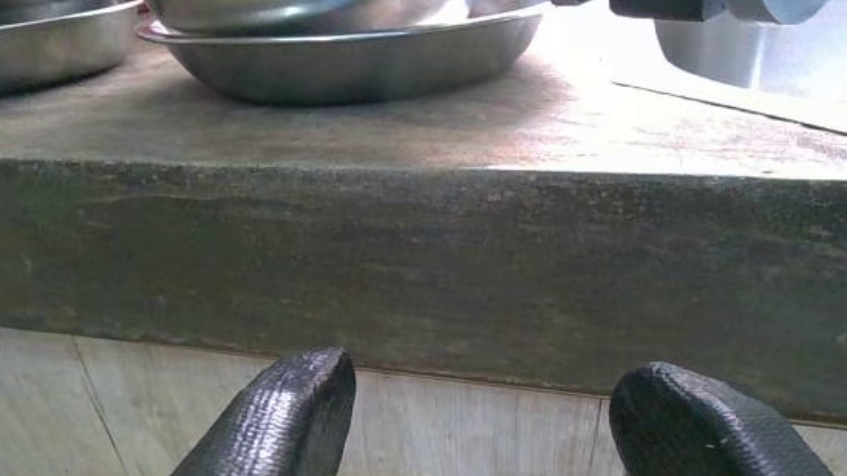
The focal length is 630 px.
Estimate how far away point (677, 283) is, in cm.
18.0
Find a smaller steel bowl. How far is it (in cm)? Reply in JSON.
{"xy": [405, 62], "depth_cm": 22.5}
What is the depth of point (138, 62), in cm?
35.7
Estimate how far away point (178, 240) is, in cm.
21.5
